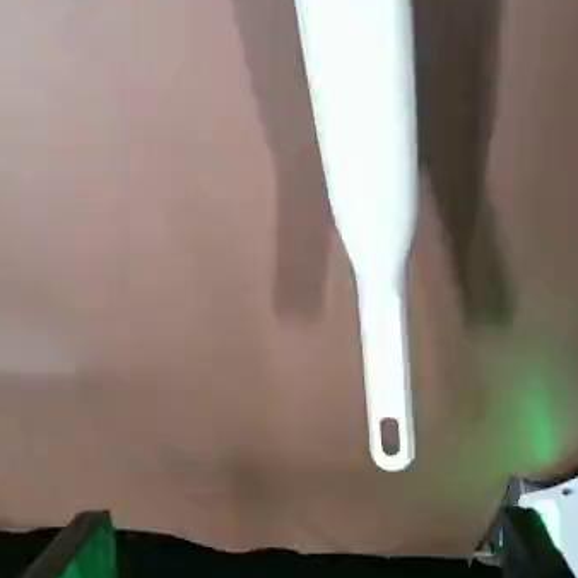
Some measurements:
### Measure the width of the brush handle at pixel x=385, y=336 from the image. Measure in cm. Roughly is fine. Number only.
2

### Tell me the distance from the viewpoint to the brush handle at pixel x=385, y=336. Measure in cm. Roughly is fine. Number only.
32

